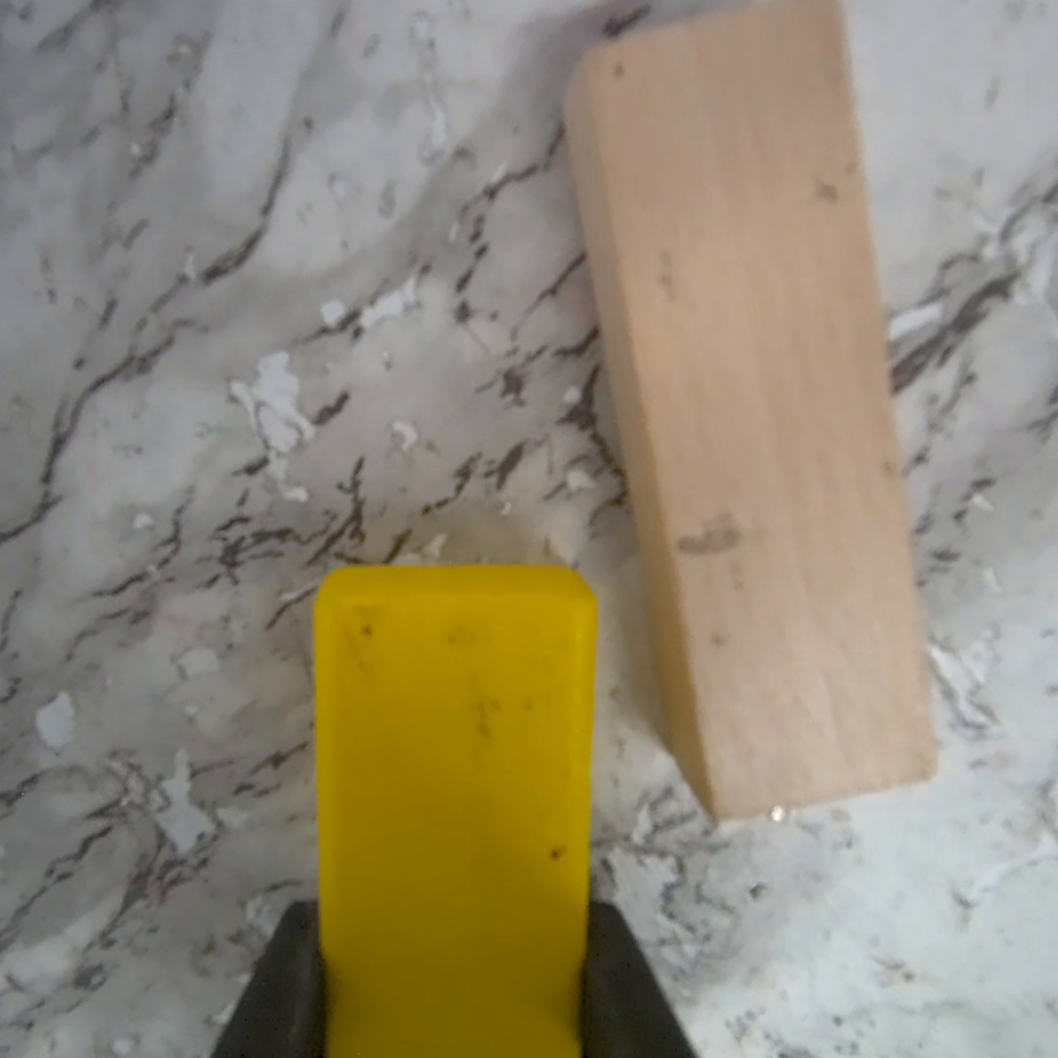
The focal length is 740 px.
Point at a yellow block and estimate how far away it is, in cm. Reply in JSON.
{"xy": [451, 651], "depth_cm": 7.0}
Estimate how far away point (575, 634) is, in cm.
6.9
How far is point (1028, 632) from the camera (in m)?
0.091
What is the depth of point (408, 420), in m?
0.090
